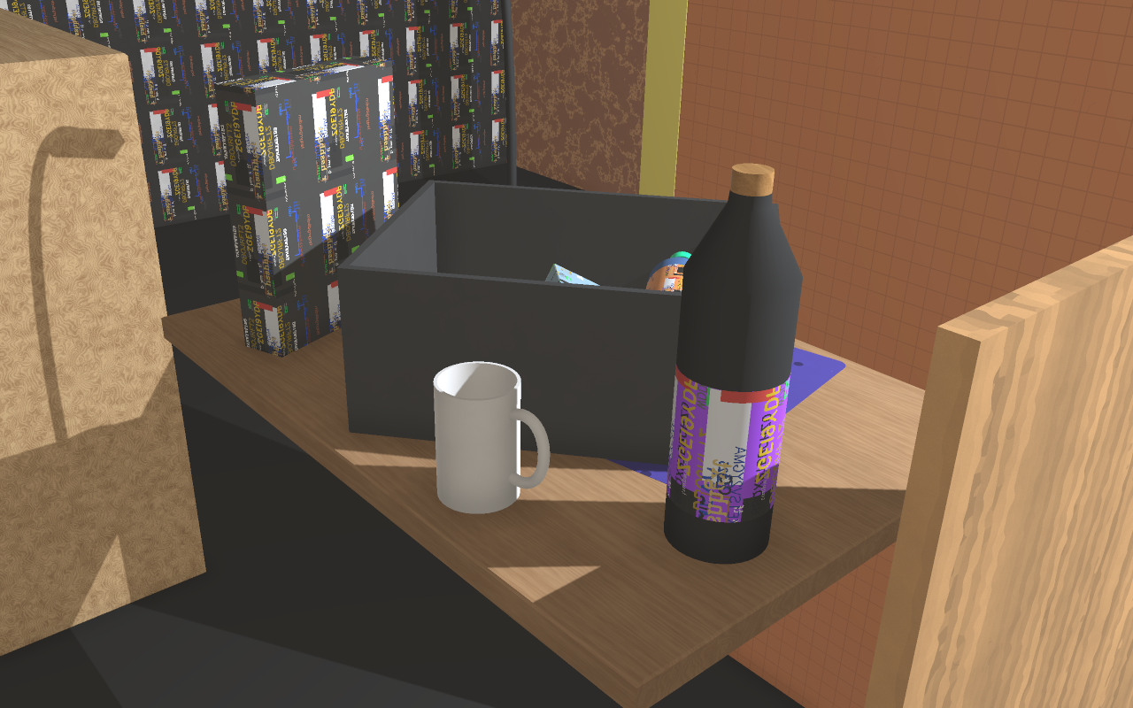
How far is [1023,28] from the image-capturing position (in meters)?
1.29

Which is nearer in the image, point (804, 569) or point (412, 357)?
point (804, 569)

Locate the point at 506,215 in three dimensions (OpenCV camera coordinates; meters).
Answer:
(-0.069, -0.160, 1.194)

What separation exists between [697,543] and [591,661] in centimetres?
14.2

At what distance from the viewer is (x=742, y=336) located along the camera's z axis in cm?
74.2

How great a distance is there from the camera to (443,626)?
6.862ft

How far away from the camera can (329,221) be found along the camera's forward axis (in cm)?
116.9

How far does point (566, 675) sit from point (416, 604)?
1.220 feet

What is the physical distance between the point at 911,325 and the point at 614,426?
0.74 meters

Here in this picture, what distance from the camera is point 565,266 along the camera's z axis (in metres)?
1.21

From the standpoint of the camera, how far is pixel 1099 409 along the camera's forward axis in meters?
0.56

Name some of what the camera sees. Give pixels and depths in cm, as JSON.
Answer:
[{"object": "mug", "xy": [482, 437], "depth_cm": 85.2}, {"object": "box", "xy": [304, 188], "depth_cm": 112.1}]

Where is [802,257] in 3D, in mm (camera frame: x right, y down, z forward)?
(375, -153, 1641)

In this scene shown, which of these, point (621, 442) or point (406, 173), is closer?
point (621, 442)

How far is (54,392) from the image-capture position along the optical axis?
1877 mm

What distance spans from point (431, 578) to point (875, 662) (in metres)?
1.80

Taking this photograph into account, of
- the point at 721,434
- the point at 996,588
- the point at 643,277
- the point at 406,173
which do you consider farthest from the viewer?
the point at 406,173

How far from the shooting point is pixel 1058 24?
1256 mm
